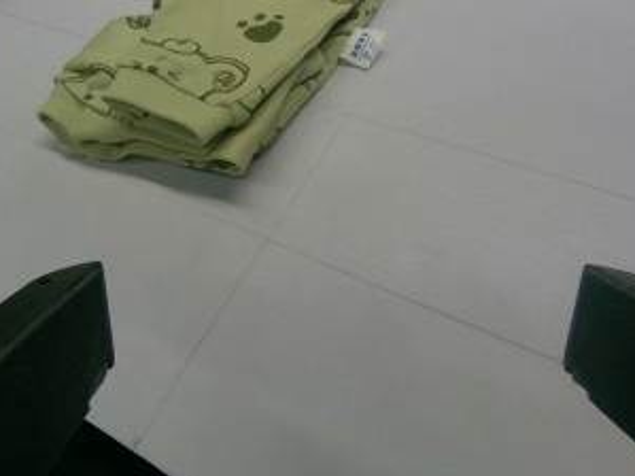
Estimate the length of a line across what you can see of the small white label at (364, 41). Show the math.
True size ≈ 2.6 cm
Opposite edges: (353, 64), (371, 28)
Apparent size = √((371 - 353)² + (64 - 28)²) = 40 px
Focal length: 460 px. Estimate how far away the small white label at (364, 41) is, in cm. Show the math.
Depth = focal length × true size / apparent size = 460 × 2.6 / 40 = 29.9 cm
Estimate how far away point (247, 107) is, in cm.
22.2
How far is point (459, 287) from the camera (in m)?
0.203
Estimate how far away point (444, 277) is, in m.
0.206
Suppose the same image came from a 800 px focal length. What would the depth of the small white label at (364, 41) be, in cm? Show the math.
Depth = focal length × true size / apparent size = 800 × 2.6 / 40 = 52.0 cm
